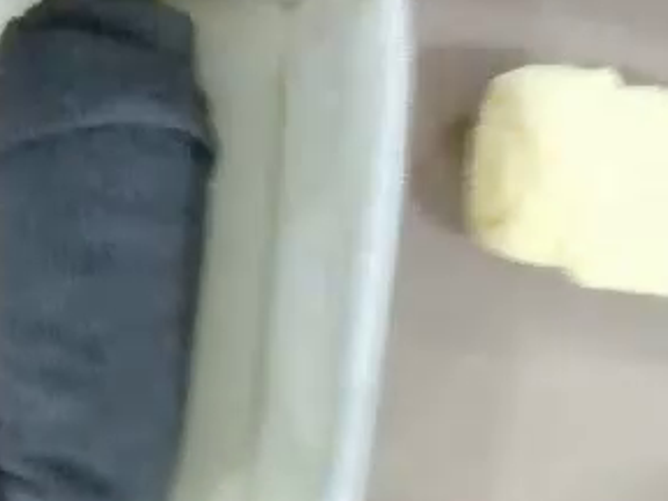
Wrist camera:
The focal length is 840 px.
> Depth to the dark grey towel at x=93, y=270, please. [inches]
10.0 in
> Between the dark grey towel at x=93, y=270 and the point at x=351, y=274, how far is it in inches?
3.5 in
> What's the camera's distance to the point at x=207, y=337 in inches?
13.2 in
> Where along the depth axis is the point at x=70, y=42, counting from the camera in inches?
9.5 in
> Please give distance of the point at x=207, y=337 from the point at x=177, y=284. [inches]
2.8 in
